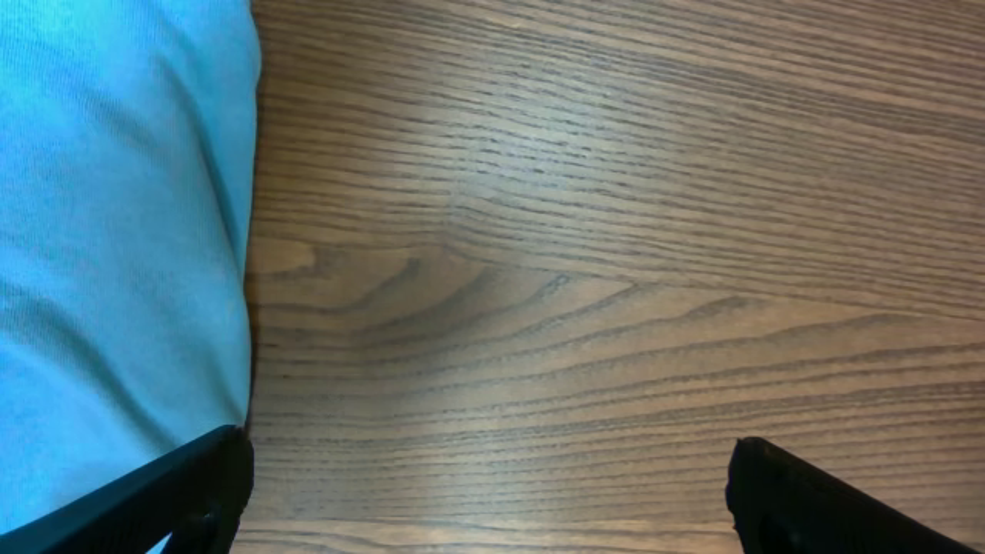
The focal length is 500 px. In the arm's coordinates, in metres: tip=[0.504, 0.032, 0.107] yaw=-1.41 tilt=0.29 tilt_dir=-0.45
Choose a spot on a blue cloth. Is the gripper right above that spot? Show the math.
Blue cloth: pixel (131, 71)
Where the gripper would land: (445, 300)
Offset right in the picture ~ -0.098 m
Offset up in the picture ~ 0.081 m
Picture right, in the arm's axes = (cos(yaw), sin(yaw)) = (cos(-1.41), sin(-1.41)) = (0.160, -0.987)
Picture up, in the arm's axes = (-sin(yaw), cos(yaw)) = (0.987, 0.160)
Move = offset right * picture right + offset up * picture up = -0.098 * (0.160, -0.987) + 0.081 * (0.987, 0.160) = (0.064, 0.110) m
Goal = tip + move = (0.504, 0.032) + (0.064, 0.110) = (0.568, 0.142) m
Length of the move = sqrt(0.064**2 + 0.110**2) = 0.127 m
Lined up (within 0.02 m)? 0.127 >= 0.02, so no
